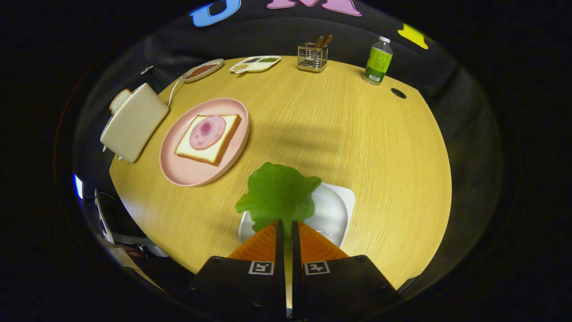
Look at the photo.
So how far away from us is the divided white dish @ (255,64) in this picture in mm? 363 millimetres
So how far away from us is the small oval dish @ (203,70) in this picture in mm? 401 millimetres
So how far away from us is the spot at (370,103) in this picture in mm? 271 millimetres
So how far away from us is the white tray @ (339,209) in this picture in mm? 181 millimetres
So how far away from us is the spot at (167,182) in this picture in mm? 219 millimetres
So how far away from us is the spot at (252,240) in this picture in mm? 103 millimetres
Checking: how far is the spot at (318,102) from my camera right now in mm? 274 millimetres
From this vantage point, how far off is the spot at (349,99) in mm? 276 millimetres
